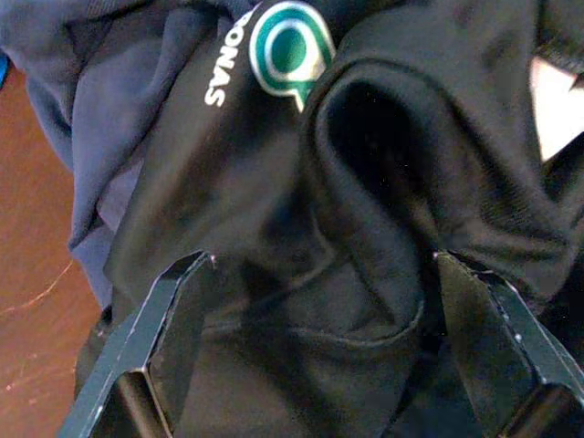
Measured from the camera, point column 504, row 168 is 9 centimeters away.
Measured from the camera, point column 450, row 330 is 10 centimeters away.
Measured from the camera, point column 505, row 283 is 8 centimeters away.
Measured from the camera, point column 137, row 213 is 13 centimeters away.
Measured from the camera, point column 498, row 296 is 8 centimeters away.
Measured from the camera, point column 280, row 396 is 12 centimeters away.
